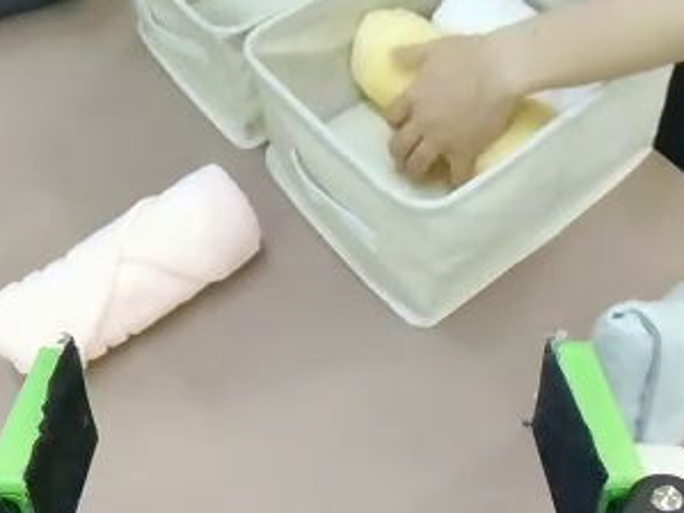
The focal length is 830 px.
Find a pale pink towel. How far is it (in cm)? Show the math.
Location: (181, 241)
Endpoints: (1, 355), (246, 199)
Size in pixels = sqrt((246 - 1)^2 + (355 - 199)^2) = 290 px
Physical size: about 21.6 cm
Distance from the camera = focal length * physical size / size in pixels = 830 * 21.6 / 290 = 61.8 cm
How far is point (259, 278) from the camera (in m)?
0.652
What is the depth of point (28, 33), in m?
0.875
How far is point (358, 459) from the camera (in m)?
0.548
